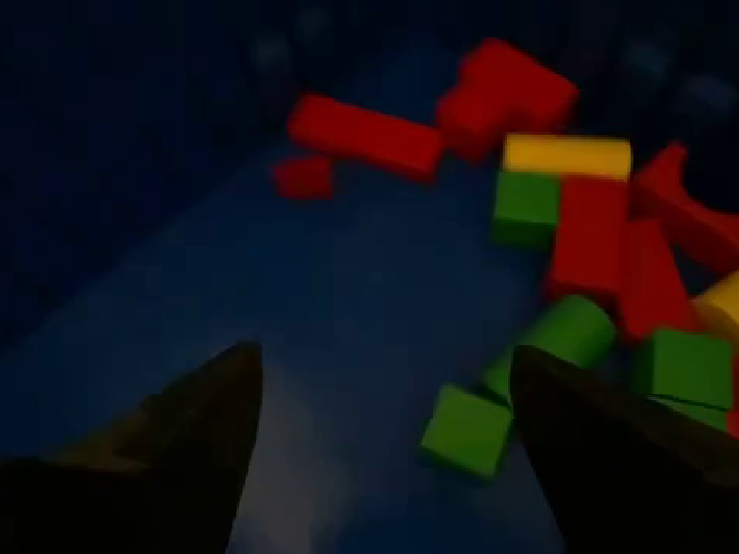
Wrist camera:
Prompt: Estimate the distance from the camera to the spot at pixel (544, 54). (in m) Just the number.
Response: 0.286

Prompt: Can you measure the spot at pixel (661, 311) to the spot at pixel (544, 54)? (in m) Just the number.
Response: 0.155

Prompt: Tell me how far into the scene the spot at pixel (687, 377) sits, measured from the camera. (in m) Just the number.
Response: 0.210

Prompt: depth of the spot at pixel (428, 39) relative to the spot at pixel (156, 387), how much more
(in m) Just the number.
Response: 0.079

